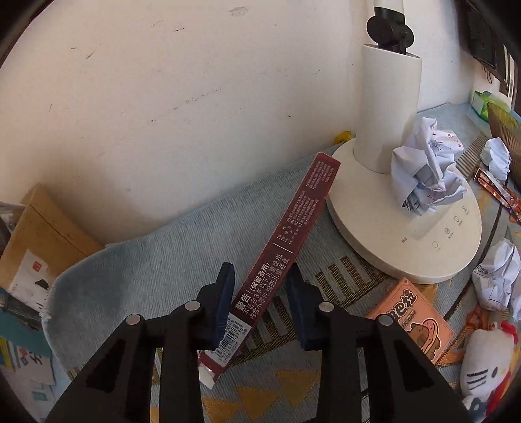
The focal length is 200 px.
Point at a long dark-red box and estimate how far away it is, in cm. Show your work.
Pixel: (287, 251)
Edges: (255, 263), (283, 279)
Apparent size = √((283 − 255)² + (279 − 263)²) = 32 px
Physical size ≈ 1.8 cm
Depth = focal length × physical size / apparent size = 200 × 1.8 / 32 = 11.2 cm
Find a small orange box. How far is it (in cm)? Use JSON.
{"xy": [414, 319], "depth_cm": 7.2}
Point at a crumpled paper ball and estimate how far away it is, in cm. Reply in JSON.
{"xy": [423, 172], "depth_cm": 8.4}
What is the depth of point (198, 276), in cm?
14.0
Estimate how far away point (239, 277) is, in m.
0.133
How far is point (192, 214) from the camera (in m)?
0.177
